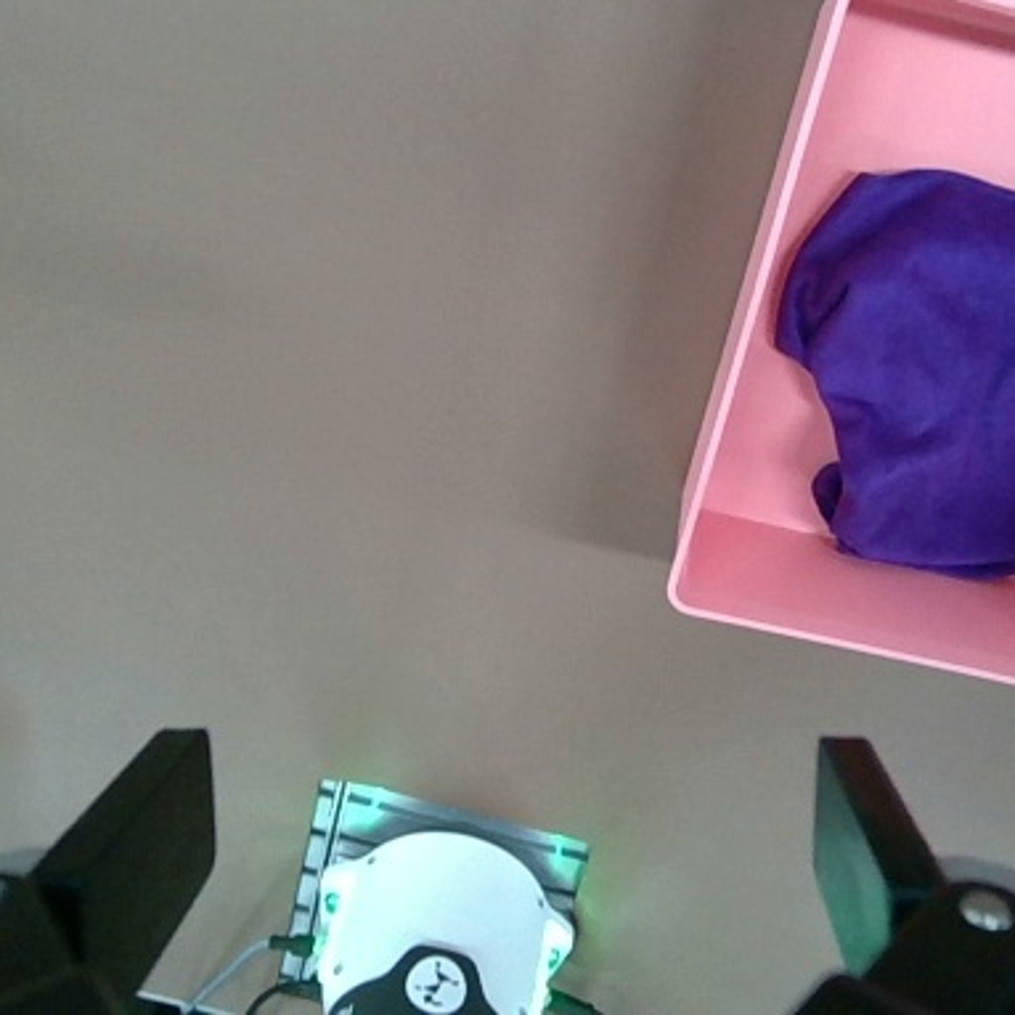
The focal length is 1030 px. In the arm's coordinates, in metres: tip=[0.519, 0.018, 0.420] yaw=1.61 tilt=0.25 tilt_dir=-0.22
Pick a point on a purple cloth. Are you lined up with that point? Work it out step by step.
Purple cloth: at (923, 306)
Spot straight below the gripper: (613, 223)
Offset right in the image ~ 0.163 m
Offset up in the image ~ -0.037 m
Image right, in the arm's axes = (cos(yaw), sin(yaw)) = (cos(1.61), sin(1.61)) = (-0.039, 0.999)
Image up, in the arm's axes = (-sin(yaw), cos(yaw)) = (-0.999, -0.039)
Move = offset right * image right + offset up * image up = 0.163 * (-0.039, 0.999) + (-0.037) * (-0.999, -0.039) = (0.031, 0.164) m
Target = tip + move = (0.519, 0.018) + (0.031, 0.164) = (0.550, 0.182) m
Length of the move = sqrt(0.031**2 + 0.164**2) = 0.167 m
Lined up (within 0.02 m)? 0.167 >= 0.02, so no
